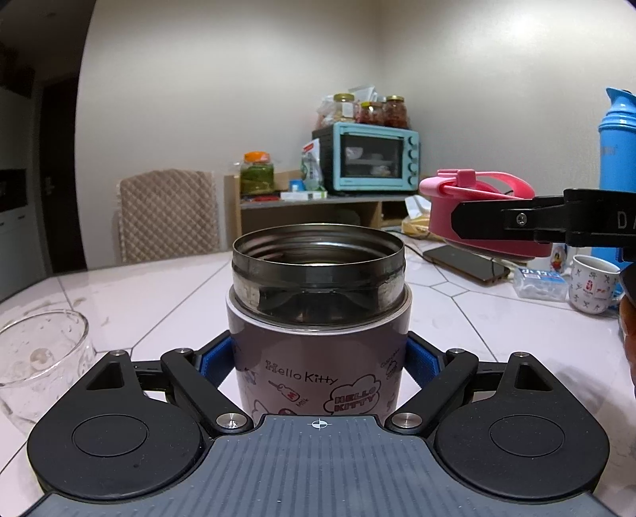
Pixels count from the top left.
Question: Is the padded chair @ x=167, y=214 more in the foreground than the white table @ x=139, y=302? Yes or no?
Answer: no

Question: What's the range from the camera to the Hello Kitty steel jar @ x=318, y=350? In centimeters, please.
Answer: 9.5 cm

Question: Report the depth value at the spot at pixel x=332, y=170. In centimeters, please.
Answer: 119.3 cm

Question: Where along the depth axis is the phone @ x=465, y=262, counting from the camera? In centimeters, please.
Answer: 47.7 cm

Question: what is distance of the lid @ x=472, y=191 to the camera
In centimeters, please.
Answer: 13.1 cm

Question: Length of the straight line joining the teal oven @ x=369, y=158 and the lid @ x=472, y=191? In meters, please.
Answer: 1.216 m

